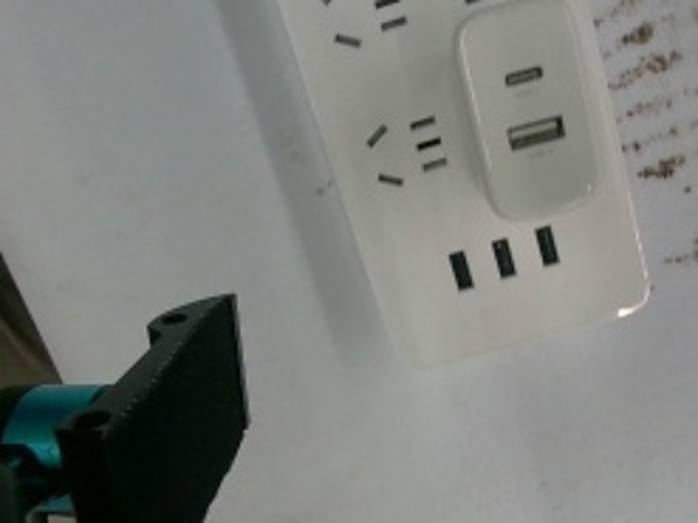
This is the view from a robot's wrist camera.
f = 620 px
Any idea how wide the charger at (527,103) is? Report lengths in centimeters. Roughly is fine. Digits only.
3
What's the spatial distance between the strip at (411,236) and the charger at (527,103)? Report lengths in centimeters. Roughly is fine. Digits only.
5
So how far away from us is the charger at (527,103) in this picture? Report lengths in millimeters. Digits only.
181
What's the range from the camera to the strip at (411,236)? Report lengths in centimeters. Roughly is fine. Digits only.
19
